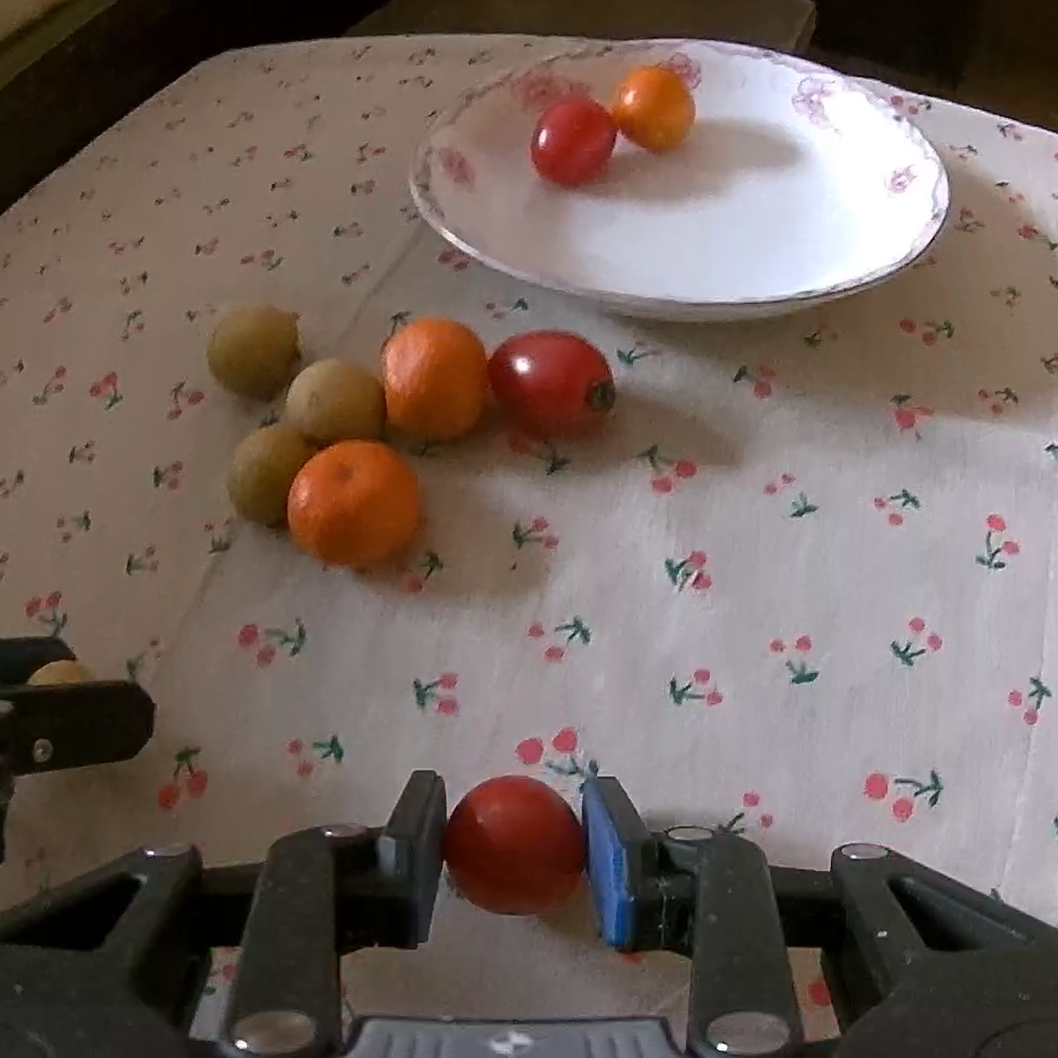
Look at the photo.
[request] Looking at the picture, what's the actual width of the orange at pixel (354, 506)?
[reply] 3.4 centimeters
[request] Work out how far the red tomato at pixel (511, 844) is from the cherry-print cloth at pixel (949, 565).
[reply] 14.2 centimeters
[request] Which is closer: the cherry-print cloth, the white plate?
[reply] the cherry-print cloth
